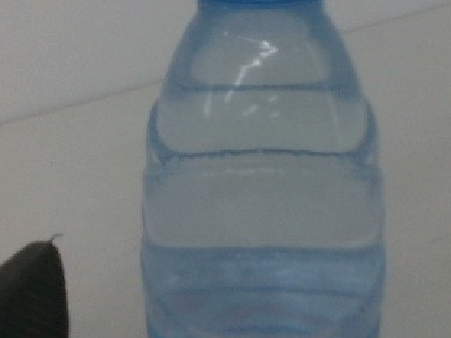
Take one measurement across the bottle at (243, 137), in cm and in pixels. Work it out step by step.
Physical span: about 13.0 cm
Opposite edges: (148, 137), (375, 137)
Span in pixels = 375 - 148 = 227 px
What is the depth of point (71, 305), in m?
0.27
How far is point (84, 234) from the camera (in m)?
0.30
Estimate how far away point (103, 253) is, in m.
0.29
